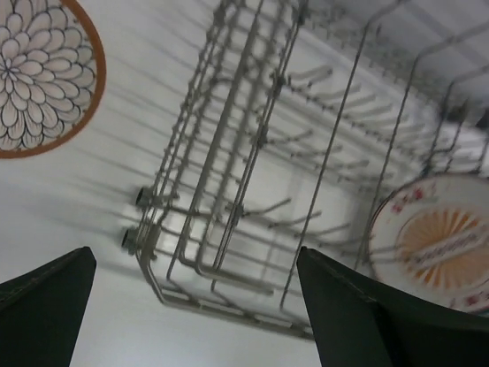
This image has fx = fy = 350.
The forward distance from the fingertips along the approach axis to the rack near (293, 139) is 313 millimeters.
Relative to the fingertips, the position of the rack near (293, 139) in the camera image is higher.
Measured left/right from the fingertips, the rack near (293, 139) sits 128 millimeters right.
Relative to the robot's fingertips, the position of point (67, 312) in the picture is lower.
